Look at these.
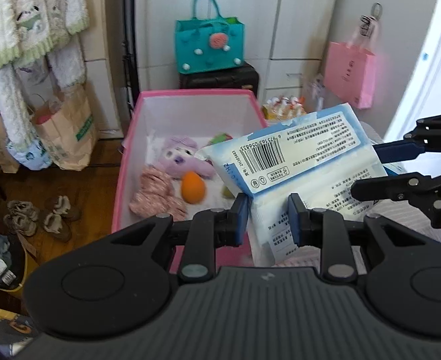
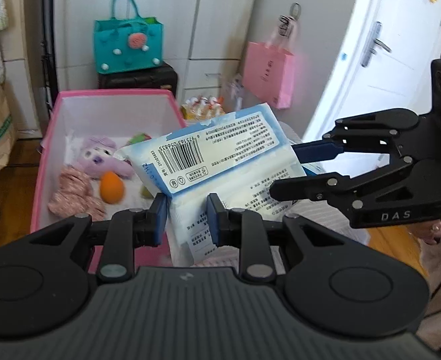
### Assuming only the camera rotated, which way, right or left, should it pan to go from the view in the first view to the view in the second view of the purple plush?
Right

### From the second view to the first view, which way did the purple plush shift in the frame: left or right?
Right

